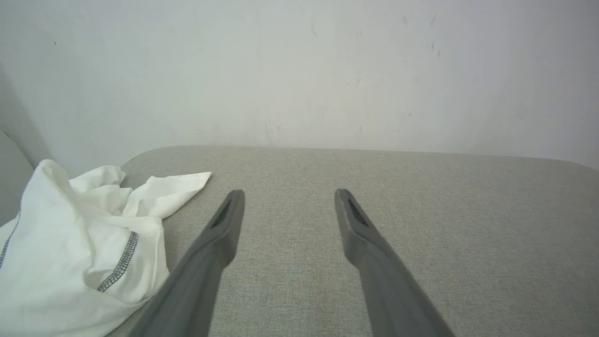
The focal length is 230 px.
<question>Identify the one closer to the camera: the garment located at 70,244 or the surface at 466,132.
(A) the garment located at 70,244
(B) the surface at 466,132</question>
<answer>A</answer>
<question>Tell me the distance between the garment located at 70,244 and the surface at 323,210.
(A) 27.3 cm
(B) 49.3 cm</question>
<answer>A</answer>
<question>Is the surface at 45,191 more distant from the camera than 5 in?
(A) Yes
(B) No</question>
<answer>A</answer>
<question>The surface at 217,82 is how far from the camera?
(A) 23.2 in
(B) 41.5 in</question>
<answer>A</answer>
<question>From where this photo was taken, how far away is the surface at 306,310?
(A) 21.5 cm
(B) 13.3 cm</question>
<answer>A</answer>
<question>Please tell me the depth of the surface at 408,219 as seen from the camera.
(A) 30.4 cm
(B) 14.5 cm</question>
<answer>A</answer>
